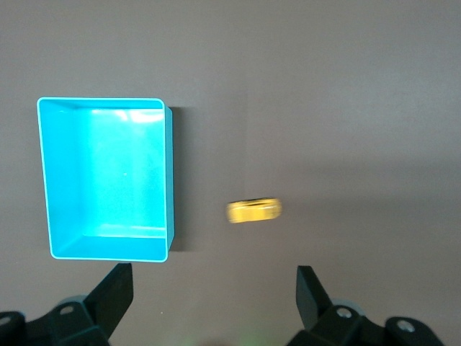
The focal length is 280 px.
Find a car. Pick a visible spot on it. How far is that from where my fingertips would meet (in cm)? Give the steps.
Where the fingertips would meet: pixel (215, 281), depth ≈ 16.4 cm
Car: pixel (254, 210), depth ≈ 62.7 cm
Ahead = object depth - fingertip depth = 62.7 - 16.4 = 46.3 cm
Right of the fingertips ≈ 5.9 cm
Down from the fingertips ≈ 1.6 cm
Total distance = √(ahead² + right² + down²) = √(46.3² + 5.9² + 1.6²) = 46.7 cm
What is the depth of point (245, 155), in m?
0.622
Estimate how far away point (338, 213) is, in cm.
63.7
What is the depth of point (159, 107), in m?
0.580
